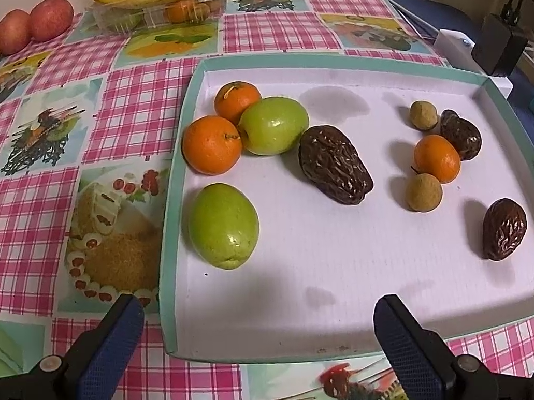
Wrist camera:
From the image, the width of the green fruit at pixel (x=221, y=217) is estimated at 0.039 metres.
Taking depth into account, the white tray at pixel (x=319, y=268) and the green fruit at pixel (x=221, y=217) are 0.064 metres apart.
